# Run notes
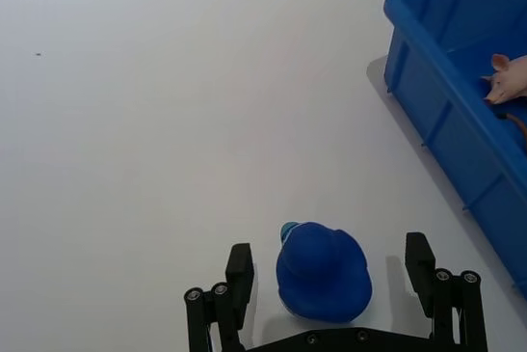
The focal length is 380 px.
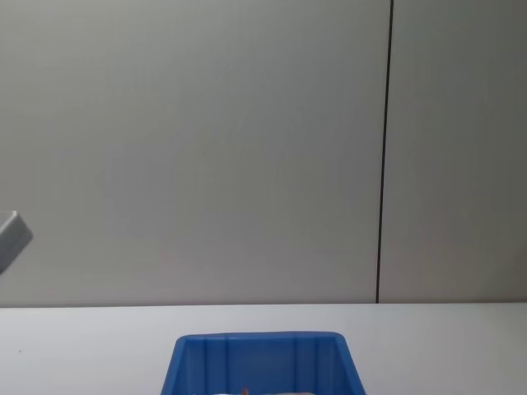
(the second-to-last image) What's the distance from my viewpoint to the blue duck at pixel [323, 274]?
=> 16.2 centimetres
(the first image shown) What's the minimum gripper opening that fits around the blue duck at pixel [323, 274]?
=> 4.5 centimetres
